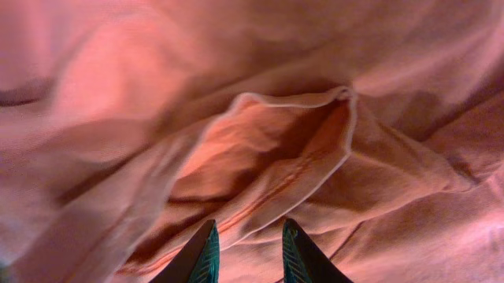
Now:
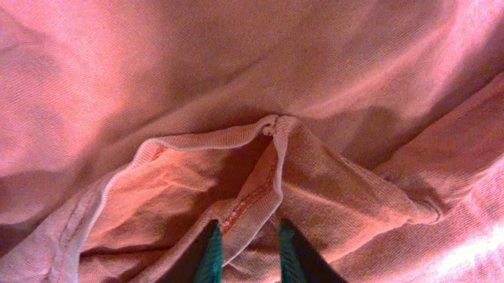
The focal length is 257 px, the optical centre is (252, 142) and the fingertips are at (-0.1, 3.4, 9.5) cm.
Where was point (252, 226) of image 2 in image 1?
[317, 179]
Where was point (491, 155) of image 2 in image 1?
out of view
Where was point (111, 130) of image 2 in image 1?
[194, 89]
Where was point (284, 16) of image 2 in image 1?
[357, 5]
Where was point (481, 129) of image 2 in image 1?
out of view
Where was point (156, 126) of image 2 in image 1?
[238, 87]
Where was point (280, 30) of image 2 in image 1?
[354, 16]
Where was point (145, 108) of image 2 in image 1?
[228, 72]
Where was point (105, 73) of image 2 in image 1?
[199, 38]
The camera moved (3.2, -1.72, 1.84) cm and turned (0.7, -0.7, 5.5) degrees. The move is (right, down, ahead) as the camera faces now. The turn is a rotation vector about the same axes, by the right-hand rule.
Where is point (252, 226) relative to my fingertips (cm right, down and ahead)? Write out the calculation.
Match in image 1: (317, 179)
Lens distortion: small
Without the rotation = (317, 179) rotated by (-0.7, 0.7, -5.5) degrees = (324, 176)
Shift in x = 324 - 252 = 72 px
Pixels from centre = 324 - 252 = 72 px
Depth = (focal length · move right - pixels from centre · move ahead) / shift = (257 · 3.2 - 72 · 1.84) / 72 = (822.4 - 132.48) / 72 = 689.92 / 72 = 9.6 cm
Right of the camera = (x - centre x) · depth / focal length = (252 - 252) · 9.6 / 257 = 0.0 cm
Down from the camera = (y - centre y) · depth / focal length = (226 - 142) · 9.6 / 257 = 3.1 cm
Offset = (right, down, depth) - fingertips = (0.0, 3.1, 9.6) - (-0.1, 3.4, 9.5) = (0.1, -0.3, 0.1) cm
Would the fingertips close on that exact spot? yes
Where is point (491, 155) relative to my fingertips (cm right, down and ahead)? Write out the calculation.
Match in image 1: out of view, so can't triangulate
Depth ≈ 9.1 cm
Right of the camera ≈ 8.6 cm
Down from the camera ≈ 0.5 cm
Offset = (right, down, depth) - fingertips = (8.6, 0.5, 9.1) - (-0.1, 3.4, 9.5) = (8.7, -2.9, -0.4) cm
Would the fingertips close on that exact spot? no
